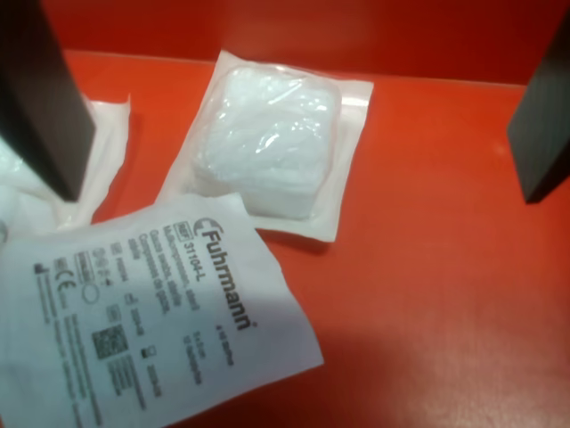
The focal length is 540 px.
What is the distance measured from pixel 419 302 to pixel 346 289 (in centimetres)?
2.7

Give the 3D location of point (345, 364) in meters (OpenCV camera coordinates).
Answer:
(0.020, 0.053, 0.185)

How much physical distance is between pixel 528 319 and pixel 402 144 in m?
0.09

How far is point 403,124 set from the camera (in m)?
0.24

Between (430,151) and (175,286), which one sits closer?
(175,286)

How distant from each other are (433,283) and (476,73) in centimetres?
10.4

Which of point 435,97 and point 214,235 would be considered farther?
point 435,97

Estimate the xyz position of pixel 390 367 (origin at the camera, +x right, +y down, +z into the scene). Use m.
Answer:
(0.035, 0.054, 0.184)

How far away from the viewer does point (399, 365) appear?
185 millimetres

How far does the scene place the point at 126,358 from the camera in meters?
0.15

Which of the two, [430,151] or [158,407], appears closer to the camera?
[158,407]

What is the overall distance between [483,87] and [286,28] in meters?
0.09

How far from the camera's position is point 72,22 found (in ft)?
0.79

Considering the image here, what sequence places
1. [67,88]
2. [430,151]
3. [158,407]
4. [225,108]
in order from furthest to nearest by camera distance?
[430,151]
[225,108]
[158,407]
[67,88]

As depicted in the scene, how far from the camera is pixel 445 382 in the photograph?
0.599 ft

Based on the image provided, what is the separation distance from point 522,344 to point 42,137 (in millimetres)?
168

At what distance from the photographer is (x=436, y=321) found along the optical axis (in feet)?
0.63

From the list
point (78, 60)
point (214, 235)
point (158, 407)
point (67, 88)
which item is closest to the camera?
point (67, 88)

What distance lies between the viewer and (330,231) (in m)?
0.20

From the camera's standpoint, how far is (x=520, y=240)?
0.21 meters

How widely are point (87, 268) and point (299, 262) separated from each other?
75mm

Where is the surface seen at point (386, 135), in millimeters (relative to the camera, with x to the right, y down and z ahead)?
(44, -31, 233)

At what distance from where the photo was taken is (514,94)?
0.25m
